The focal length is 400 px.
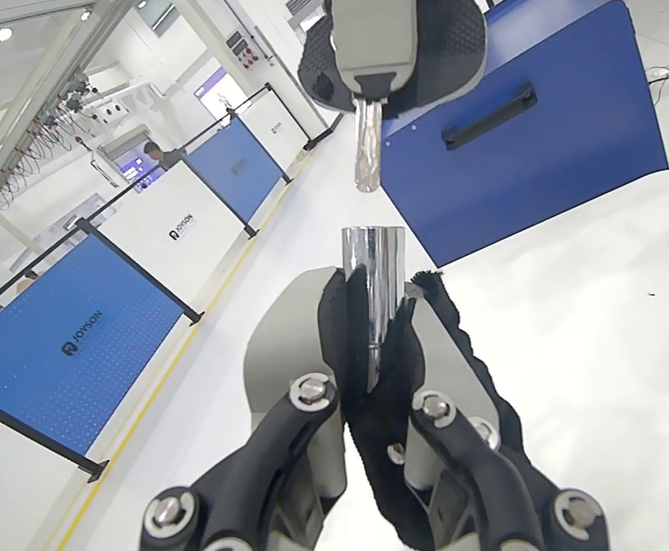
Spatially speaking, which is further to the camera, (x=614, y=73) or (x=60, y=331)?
(x=60, y=331)

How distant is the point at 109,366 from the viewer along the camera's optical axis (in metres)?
2.977

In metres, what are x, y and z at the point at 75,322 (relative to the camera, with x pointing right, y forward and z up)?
(-1.835, 2.920, -0.334)

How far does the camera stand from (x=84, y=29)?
16.934ft

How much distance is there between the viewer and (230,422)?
6.524ft

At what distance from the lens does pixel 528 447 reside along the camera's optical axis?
1.106 ft

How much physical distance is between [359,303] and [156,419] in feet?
9.587

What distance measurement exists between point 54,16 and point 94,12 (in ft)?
1.562

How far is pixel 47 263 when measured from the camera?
138.31 inches

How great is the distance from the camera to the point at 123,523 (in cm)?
191.9

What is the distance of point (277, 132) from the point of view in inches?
237.60

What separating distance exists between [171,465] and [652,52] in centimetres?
346.2

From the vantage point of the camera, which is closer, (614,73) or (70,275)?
(614,73)

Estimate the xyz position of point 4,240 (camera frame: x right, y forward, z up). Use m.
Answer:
(-4.085, 5.168, 0.438)

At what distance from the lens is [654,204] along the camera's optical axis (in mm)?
454

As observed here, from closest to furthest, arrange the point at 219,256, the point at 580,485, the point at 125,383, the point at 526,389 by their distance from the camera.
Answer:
the point at 580,485
the point at 526,389
the point at 125,383
the point at 219,256

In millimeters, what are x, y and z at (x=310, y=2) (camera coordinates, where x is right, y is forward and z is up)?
(-359, 6195, 4099)

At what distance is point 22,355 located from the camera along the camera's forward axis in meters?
2.600

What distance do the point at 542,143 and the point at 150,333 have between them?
3373 millimetres

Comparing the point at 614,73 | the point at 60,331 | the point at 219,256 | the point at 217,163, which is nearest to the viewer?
the point at 614,73

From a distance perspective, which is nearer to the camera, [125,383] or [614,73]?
[614,73]

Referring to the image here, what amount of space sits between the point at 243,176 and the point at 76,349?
2888 millimetres

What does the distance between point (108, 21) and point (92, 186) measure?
6.824 ft
